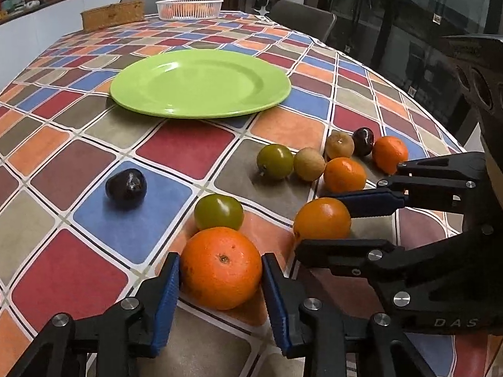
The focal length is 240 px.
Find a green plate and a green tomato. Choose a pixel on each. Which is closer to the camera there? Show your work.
Green plate: at (191, 83), depth: about 27.4 cm
Green tomato: at (215, 210), depth: about 12.9 cm
Comparison: 12.9 < 27.4
Closer: green tomato
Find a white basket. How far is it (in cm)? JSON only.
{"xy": [183, 9], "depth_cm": 66.4}
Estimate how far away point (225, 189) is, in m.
0.171
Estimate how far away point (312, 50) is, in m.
0.477
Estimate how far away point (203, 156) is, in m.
0.192
